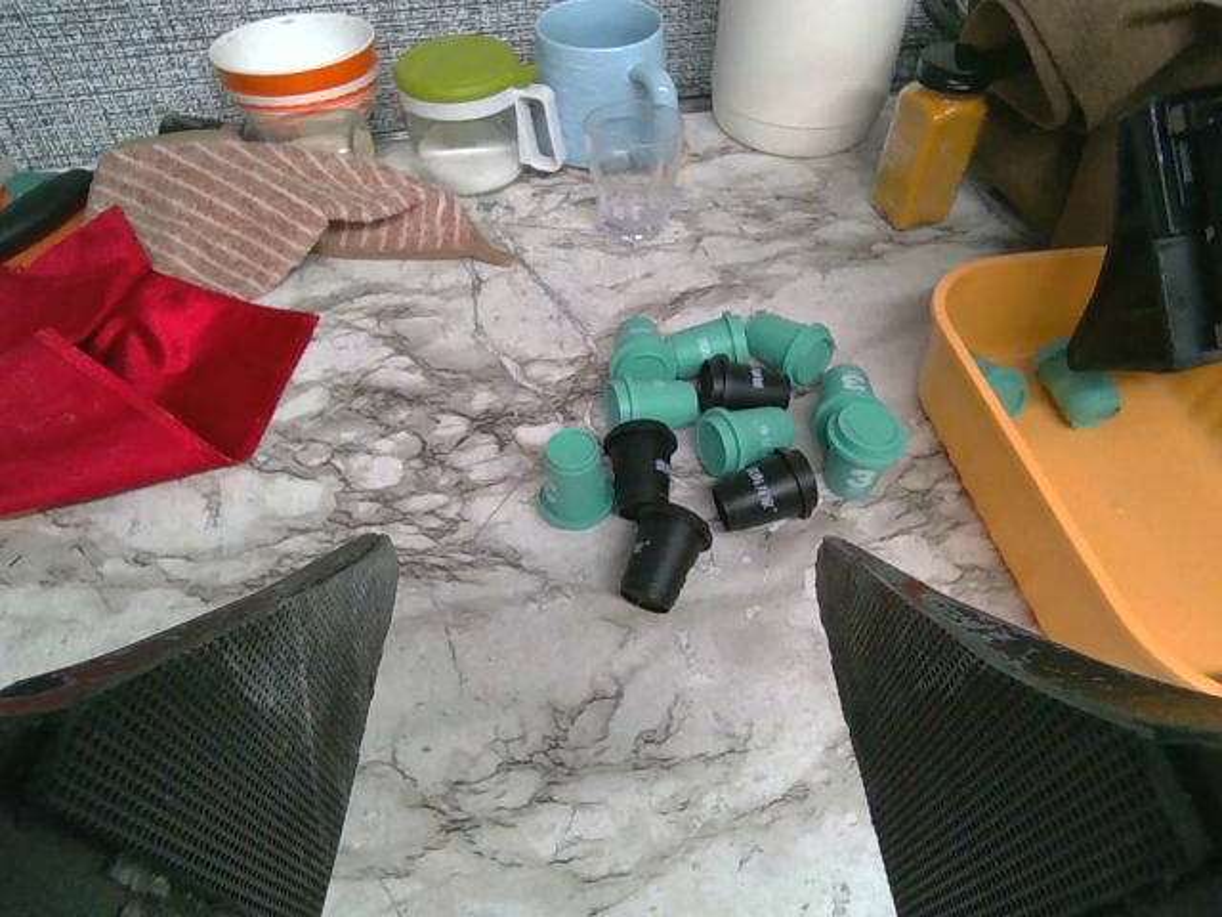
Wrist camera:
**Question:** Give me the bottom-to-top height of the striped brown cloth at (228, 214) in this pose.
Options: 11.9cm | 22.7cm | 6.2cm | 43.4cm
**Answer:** 6.2cm

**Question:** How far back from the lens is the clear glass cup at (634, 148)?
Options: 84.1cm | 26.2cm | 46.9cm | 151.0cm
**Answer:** 46.9cm

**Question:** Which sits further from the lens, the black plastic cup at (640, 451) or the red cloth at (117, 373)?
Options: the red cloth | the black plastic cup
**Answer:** the red cloth

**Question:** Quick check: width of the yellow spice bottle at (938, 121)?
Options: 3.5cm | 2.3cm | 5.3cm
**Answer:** 5.3cm

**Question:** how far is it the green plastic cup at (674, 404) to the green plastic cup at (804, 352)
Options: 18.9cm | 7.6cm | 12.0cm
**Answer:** 7.6cm

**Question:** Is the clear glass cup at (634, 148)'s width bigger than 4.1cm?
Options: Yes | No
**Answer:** Yes

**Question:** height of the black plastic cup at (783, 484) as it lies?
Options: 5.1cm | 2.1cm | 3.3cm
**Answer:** 3.3cm

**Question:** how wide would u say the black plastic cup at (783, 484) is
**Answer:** 2.9cm

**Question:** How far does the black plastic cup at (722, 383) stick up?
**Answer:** 3.1cm

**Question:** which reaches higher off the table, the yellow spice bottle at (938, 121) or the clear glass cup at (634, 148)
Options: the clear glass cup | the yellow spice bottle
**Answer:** the yellow spice bottle

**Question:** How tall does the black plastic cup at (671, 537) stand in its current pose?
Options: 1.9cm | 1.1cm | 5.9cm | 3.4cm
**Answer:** 3.4cm

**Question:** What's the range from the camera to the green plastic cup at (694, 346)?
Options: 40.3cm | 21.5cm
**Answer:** 40.3cm

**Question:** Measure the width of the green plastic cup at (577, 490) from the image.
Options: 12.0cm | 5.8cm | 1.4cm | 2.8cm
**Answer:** 2.8cm

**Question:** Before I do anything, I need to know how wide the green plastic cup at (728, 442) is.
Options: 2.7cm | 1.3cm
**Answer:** 2.7cm

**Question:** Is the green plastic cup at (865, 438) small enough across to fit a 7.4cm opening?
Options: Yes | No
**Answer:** Yes

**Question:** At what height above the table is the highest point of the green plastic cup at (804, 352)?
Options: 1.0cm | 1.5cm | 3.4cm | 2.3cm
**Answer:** 3.4cm

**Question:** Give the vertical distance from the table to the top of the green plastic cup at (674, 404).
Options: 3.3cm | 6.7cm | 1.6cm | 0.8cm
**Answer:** 3.3cm

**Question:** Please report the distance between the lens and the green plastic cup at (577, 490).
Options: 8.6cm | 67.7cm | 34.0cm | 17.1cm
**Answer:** 34.0cm

